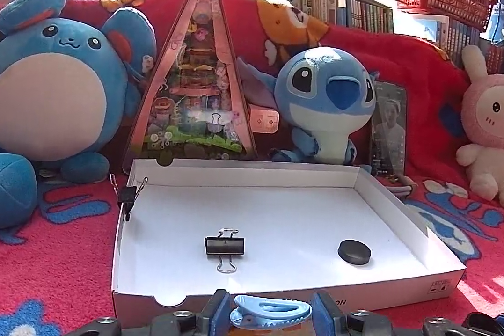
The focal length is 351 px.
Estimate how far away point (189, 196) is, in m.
0.39
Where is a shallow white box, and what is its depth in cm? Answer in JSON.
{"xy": [440, 255], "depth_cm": 32.4}
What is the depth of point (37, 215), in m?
0.30
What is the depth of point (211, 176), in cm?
41.6
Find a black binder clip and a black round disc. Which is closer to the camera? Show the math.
Black binder clip: pixel (225, 246), depth: about 30.0 cm
Black round disc: pixel (354, 252), depth: about 33.2 cm
Comparison: 30.0 < 33.2
Closer: black binder clip
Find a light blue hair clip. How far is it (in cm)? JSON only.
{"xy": [271, 311], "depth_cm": 14.5}
